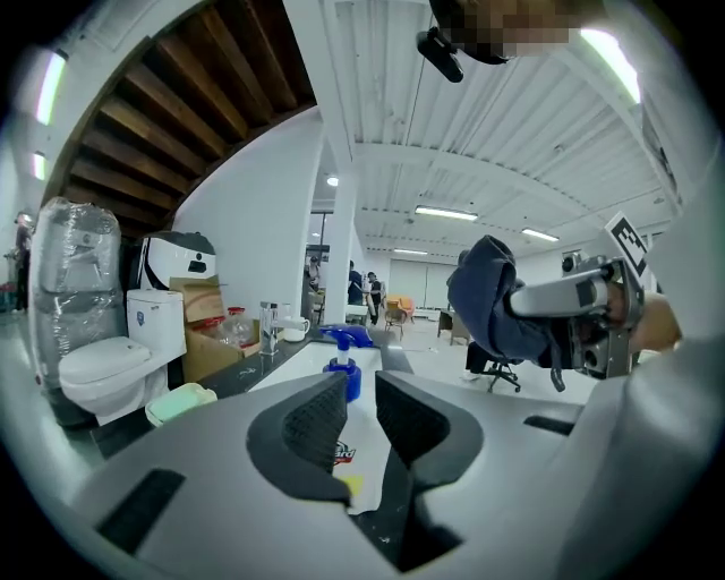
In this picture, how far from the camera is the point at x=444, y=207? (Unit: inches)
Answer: 122.6
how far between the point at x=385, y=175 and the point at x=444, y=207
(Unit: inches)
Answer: 59.9
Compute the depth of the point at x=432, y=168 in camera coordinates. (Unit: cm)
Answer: 184.7
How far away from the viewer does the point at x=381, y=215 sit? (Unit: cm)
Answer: 367.5
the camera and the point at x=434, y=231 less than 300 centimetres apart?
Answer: nope
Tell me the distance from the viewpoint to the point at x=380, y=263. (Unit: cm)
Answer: 483.8
